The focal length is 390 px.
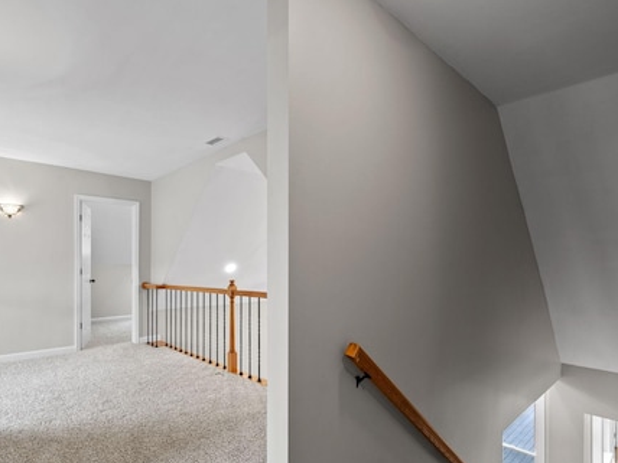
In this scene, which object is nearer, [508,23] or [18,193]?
[508,23]

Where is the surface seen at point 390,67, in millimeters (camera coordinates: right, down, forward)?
(438, -893, 2240)

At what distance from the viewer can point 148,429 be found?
2.55 meters

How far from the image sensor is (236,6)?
2105 mm

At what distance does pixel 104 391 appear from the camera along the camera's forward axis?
3.26m

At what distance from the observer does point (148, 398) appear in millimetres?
3119

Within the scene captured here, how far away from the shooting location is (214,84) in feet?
9.57

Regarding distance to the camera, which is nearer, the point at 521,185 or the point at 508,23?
the point at 508,23

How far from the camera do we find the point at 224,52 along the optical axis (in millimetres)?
2515

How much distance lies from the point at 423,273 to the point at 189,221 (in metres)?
3.37

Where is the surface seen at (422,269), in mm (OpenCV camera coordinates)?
(692, 243, 2441)

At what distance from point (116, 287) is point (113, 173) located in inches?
139

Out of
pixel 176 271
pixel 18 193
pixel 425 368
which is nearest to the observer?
pixel 425 368

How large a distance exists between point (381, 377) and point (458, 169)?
1.63 metres

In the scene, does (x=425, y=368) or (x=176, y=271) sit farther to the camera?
(x=176, y=271)

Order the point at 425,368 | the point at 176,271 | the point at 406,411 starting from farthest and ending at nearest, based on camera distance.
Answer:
the point at 176,271, the point at 425,368, the point at 406,411

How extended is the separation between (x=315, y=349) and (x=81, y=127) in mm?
3229

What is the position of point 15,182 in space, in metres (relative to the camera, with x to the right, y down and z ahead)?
(-3.49, -0.57, 4.42)

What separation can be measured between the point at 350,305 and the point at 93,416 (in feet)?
7.43

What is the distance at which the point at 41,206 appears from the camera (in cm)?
459

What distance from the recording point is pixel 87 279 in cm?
510

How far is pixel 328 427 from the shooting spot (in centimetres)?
171

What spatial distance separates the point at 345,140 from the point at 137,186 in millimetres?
4445
